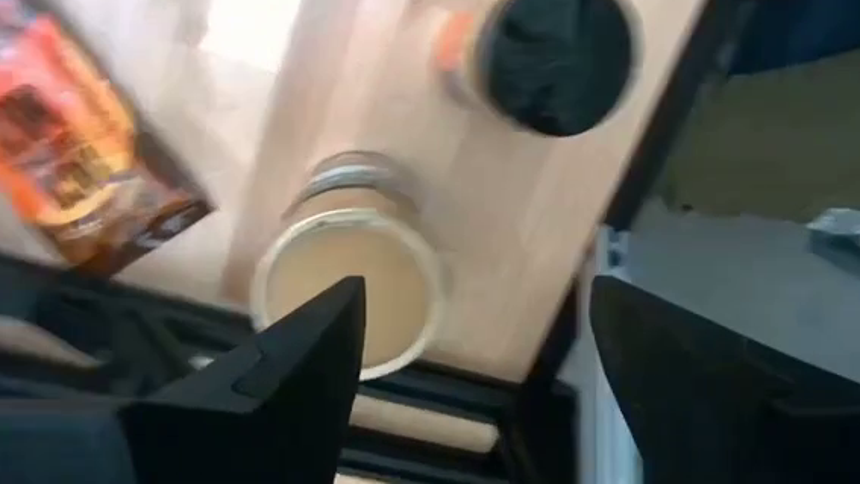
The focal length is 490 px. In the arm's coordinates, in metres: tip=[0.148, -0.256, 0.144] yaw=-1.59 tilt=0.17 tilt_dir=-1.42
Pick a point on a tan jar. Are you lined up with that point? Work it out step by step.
Tan jar: pixel (393, 281)
Spot straight below the gripper: (399, 162)
Offset right in the image ≈ -0.015 m
Offset up in the image ≈ -0.014 m
Image right, in the arm's axes = (cos(yaw), sin(yaw)) = (cos(-1.59), sin(-1.59)) = (-0.019, -1.000)
Image up, in the arm's axes = (-sin(yaw), cos(yaw)) = (1.000, -0.019)
Move = offset right × image right + offset up × image up = -0.015 × (-0.019, -1.000) + (-0.014) × (1.000, -0.019) = (-0.014, 0.015) m
Goal = tip + move = (0.148, -0.256) + (-0.014, 0.015) = (0.134, -0.241) m
Distance to move = √((-0.014)² + 0.015²) = 0.021 m
Lined up (within 0.02 m)? 0.021 ≥ 0.02, so no
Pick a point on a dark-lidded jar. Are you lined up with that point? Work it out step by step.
Dark-lidded jar: pixel (555, 50)
Spot straight below the gripper: (399, 162)
Offset right in the image ≈ 0.031 m
Offset up in the image ≈ 0.053 m
Image right, in the arm's axes = (cos(yaw), sin(yaw)) = (cos(-1.59), sin(-1.59)) = (-0.019, -1.000)
Image up, in the arm's axes = (-sin(yaw), cos(yaw)) = (1.000, -0.019)
Move = offset right × image right + offset up × image up = 0.031 × (-0.019, -1.000) + 0.053 × (1.000, -0.019) = (0.052, -0.032) m
Goal = tip + move = (0.148, -0.256) + (0.052, -0.032) = (0.200, -0.288) m
Distance to move = √(0.052² + (-0.032)²) = 0.061 m
Lined up (within 0.02 m)? 0.061 ≥ 0.02, so no
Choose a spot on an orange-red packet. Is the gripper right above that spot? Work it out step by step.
Orange-red packet: pixel (70, 129)
Spot straight below the gripper: (399, 162)
Offset right in the image ≈ -0.147 m
Offset up in the image ≈ 0.022 m
Image right, in the arm's axes = (cos(yaw), sin(yaw)) = (cos(-1.59), sin(-1.59)) = (-0.019, -1.000)
Image up, in the arm's axes = (-sin(yaw), cos(yaw)) = (1.000, -0.019)
Move = offset right × image right + offset up × image up = -0.147 × (-0.019, -1.000) + 0.022 × (1.000, -0.019) = (0.025, 0.147) m
Goal = tip + move = (0.148, -0.256) + (0.025, 0.147) = (0.173, -0.109) m
Distance to move = √(0.025² + 0.147²) = 0.149 m
Lined up (within 0.02 m)? 0.149 ≥ 0.02, so no
